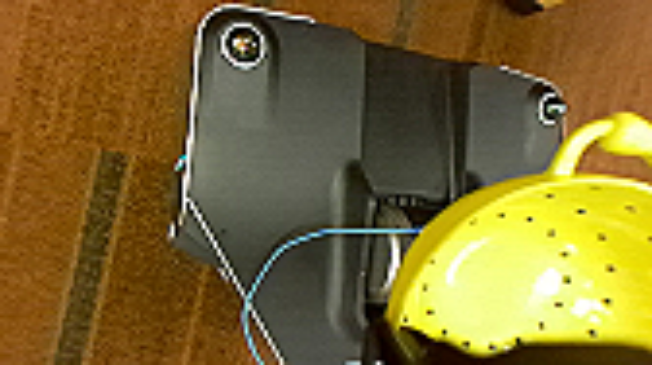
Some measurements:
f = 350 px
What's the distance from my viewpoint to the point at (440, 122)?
Somewhere near 22.4 inches.

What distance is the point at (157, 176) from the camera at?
About 26.7 inches.

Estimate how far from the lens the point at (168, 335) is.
Its depth is about 28.4 inches.

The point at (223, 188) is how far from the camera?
Roughly 16.4 inches from the viewpoint.

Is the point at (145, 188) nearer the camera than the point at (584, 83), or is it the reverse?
Closer: the point at (145, 188)

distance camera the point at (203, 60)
Roughly 16.4 inches from the viewpoint.

